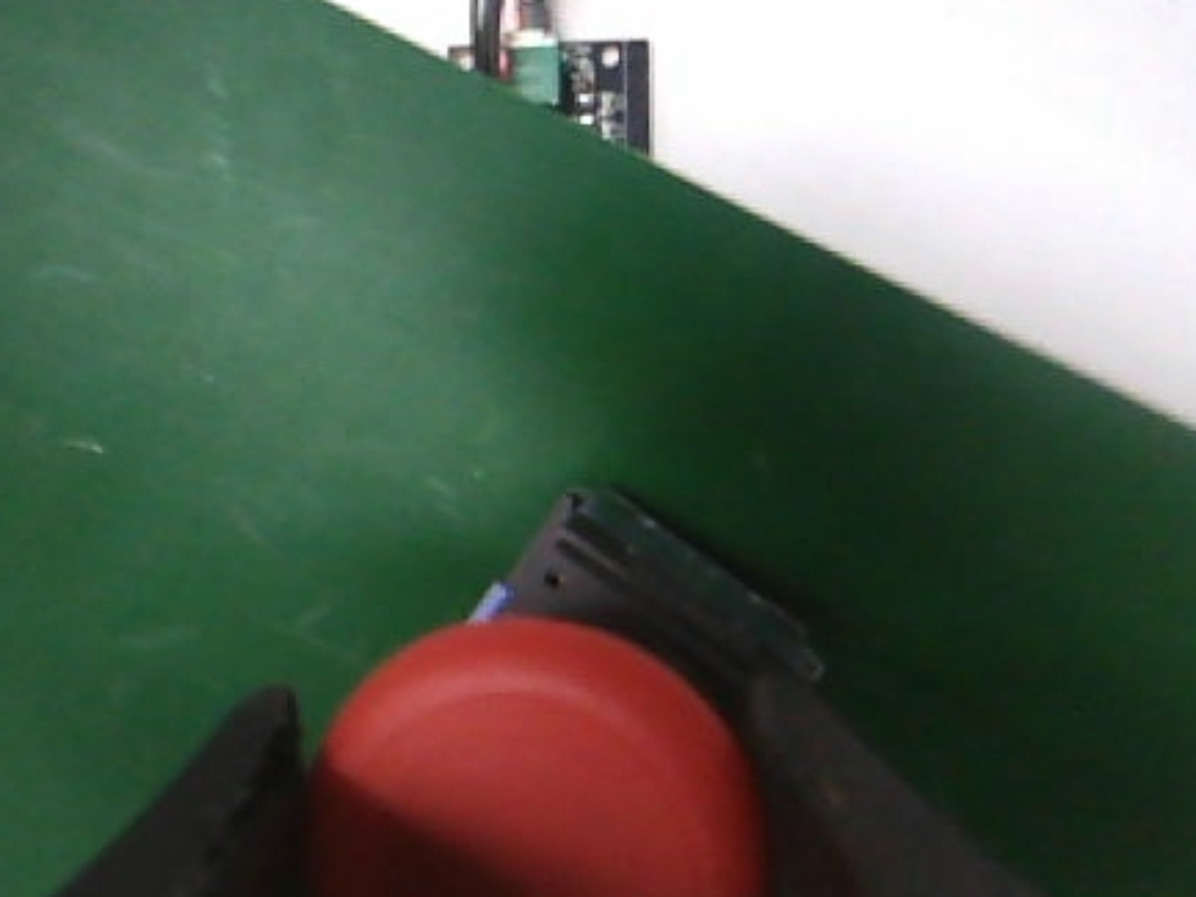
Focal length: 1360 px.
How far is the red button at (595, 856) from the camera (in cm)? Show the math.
Physical size ≈ 3.4 cm
Edge pixels: (310, 856), (763, 856)
Size in the image = 763 - 310 = 453 px
Distance = focal length * physical size / size in the image = 1360 * 3.4 / 453 = 10.2 cm
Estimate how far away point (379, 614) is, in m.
0.182
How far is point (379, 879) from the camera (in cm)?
10.1
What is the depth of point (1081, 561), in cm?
17.1
